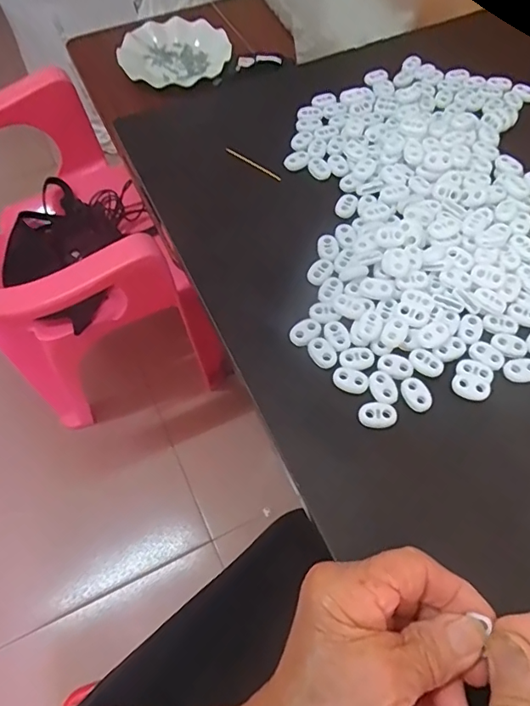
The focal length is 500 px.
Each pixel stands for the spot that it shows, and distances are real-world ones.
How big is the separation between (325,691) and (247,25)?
102.1cm

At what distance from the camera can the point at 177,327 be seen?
3.390ft

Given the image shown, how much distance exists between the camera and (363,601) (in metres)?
0.20

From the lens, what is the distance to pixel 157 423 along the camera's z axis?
1166 mm

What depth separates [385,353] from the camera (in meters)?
0.33

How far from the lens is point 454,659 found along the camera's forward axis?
0.690ft

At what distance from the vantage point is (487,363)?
32.1 centimetres

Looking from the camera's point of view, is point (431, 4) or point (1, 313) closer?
point (1, 313)

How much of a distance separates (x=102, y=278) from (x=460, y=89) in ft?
1.60

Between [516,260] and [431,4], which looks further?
[431,4]

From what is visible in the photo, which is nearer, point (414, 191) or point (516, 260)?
point (516, 260)

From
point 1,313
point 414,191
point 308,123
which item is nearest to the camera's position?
point 414,191

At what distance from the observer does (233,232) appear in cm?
39.7

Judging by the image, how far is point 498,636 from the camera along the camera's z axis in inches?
8.19

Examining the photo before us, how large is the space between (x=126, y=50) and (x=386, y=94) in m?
0.59

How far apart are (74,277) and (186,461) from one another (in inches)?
20.60

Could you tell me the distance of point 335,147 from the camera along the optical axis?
419 mm

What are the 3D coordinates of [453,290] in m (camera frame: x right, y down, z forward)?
(0.128, -0.043, 0.341)

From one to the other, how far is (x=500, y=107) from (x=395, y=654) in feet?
1.47

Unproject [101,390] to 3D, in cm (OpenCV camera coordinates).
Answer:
(-35.4, 8.2, 108.3)

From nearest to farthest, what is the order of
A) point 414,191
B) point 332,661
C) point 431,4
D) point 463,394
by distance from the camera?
point 332,661 < point 463,394 < point 414,191 < point 431,4

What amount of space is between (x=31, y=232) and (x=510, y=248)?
94.8 centimetres

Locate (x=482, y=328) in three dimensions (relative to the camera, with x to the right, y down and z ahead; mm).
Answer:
(145, -16, 334)
